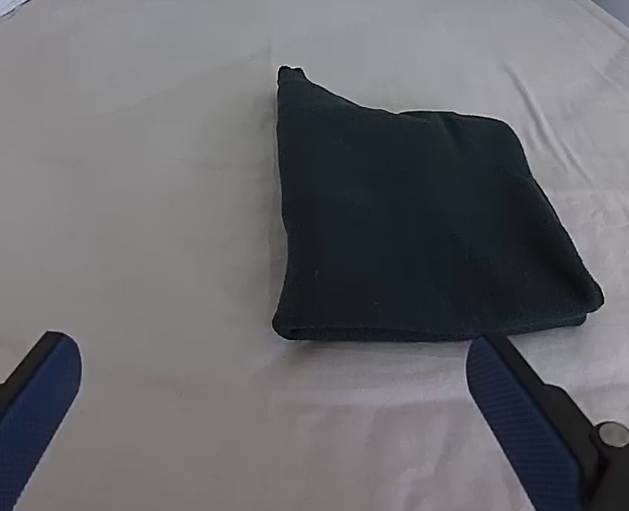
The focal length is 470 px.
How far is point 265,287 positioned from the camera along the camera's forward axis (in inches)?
13.50

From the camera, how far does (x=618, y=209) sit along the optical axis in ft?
1.414

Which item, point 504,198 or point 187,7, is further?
point 187,7

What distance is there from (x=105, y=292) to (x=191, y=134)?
0.206 metres

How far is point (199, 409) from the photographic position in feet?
0.902

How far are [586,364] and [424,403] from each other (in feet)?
0.453

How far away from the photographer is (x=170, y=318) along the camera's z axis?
1.032 feet

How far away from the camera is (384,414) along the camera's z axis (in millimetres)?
285

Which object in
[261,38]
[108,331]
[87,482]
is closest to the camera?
[87,482]

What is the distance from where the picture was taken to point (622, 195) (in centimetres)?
44.5

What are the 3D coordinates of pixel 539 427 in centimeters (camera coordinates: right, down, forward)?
(4.6, 3.6, 8.4)

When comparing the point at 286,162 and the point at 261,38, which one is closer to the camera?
the point at 286,162

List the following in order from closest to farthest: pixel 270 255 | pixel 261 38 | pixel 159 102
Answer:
1. pixel 270 255
2. pixel 159 102
3. pixel 261 38

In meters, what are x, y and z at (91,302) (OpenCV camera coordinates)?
(-0.159, 0.037, 0.313)

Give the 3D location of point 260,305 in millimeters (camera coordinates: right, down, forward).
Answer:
(-38, 36, 331)

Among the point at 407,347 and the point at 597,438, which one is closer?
the point at 597,438

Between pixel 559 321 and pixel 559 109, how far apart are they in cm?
37.7

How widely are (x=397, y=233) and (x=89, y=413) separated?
0.252m

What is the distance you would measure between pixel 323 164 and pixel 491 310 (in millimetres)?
183

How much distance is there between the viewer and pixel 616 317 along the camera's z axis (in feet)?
1.117

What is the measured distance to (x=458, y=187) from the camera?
389 mm

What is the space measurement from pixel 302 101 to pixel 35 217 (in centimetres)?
28.0

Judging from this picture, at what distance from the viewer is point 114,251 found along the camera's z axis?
0.346 m
